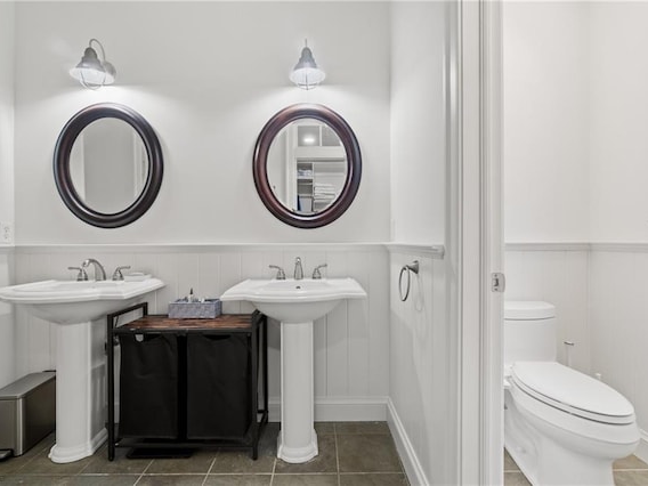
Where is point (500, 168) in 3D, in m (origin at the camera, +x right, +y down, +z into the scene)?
(0.52, -0.22, 1.09)

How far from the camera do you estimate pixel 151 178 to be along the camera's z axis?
2.19m

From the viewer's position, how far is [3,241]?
84.4 inches

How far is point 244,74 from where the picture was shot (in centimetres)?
224

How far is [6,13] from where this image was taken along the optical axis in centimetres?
217

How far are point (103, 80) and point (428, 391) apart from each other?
2.37m

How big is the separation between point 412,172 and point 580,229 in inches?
45.5

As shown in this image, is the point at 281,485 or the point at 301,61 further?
the point at 301,61

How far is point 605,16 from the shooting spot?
6.61 feet

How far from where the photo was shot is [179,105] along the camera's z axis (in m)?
2.24

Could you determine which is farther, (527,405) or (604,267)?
(604,267)

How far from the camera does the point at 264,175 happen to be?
2204 millimetres

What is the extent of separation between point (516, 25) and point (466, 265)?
1.77 m

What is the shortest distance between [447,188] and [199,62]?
182cm

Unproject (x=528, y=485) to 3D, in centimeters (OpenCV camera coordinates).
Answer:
(89, 105, 160)

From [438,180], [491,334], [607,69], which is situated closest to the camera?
[491,334]

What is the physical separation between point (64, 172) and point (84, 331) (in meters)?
0.99

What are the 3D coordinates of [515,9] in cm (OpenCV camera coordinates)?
(108, -132, 210)

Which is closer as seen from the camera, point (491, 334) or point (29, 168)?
point (491, 334)

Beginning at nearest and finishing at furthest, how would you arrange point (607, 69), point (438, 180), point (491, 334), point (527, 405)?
1. point (491, 334)
2. point (438, 180)
3. point (527, 405)
4. point (607, 69)

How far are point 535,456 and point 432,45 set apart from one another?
1.77 metres

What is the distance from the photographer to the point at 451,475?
3.80 feet

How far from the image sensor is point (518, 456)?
68.4 inches
